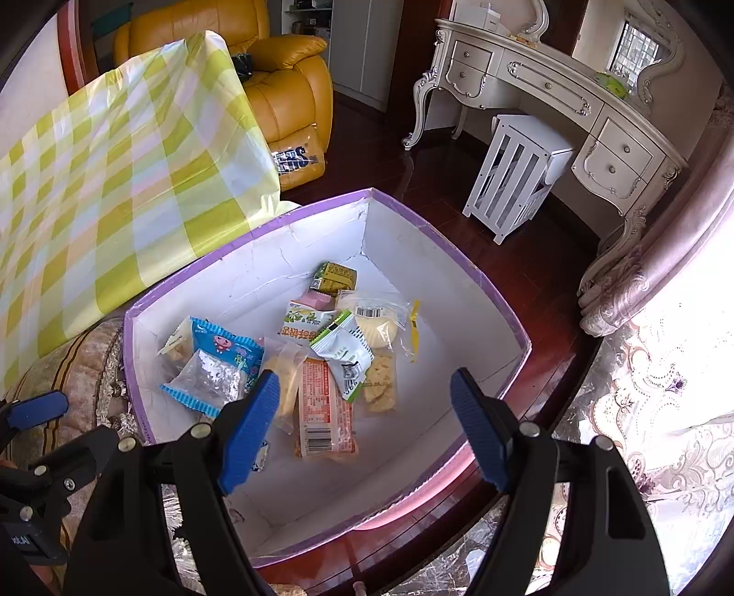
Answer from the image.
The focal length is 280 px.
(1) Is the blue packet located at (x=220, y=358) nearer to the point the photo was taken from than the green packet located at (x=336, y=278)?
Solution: yep
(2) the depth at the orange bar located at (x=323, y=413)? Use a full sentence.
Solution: The distance from the camera to the orange bar located at (x=323, y=413) is 24.3 centimetres.
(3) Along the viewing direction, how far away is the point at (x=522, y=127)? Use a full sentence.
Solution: The point at (x=522, y=127) lies at roughly 73.9 centimetres from the camera.
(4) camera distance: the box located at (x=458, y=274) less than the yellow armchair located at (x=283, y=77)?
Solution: yep
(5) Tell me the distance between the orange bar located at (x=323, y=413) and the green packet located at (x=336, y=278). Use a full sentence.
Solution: A string stretched from the orange bar located at (x=323, y=413) to the green packet located at (x=336, y=278) would measure 16.7 centimetres.
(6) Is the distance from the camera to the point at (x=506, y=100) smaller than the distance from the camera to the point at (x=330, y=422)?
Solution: nope
